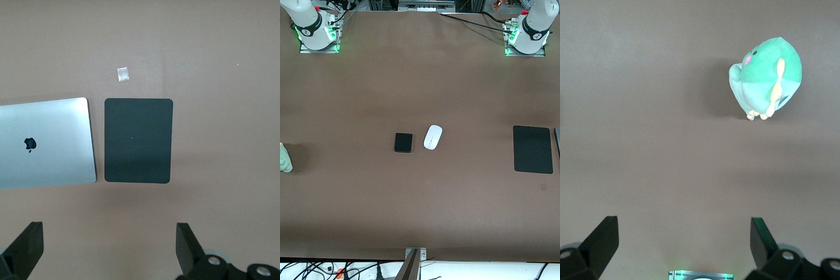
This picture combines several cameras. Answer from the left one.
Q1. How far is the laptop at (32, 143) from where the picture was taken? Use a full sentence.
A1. Relative to the camera, the laptop at (32, 143) sits at a depth of 0.55 m.

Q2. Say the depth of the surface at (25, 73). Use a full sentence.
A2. From the lens, the surface at (25, 73) is about 0.53 m away.

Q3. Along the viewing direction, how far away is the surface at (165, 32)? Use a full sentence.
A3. The camera is separated from the surface at (165, 32) by 0.53 m.

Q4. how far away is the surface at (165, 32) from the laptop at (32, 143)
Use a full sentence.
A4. The Euclidean distance from the laptop at (32, 143) to the surface at (165, 32) measures 0.42 m.

